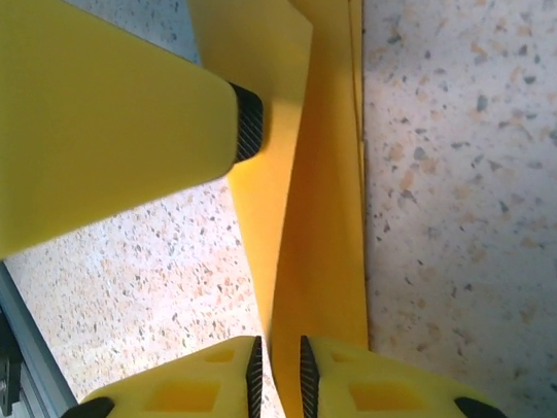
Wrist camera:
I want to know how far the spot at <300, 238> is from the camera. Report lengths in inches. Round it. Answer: Around 4 inches.
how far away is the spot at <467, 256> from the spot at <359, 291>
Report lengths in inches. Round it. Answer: Around 1 inch.
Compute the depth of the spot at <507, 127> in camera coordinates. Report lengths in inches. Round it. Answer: Around 3 inches.
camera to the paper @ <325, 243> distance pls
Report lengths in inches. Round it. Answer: Around 4 inches.
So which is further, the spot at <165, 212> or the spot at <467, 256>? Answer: The spot at <165, 212>.
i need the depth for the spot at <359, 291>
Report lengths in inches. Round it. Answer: Around 4 inches.
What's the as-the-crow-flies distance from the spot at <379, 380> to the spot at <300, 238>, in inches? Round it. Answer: Around 2 inches.
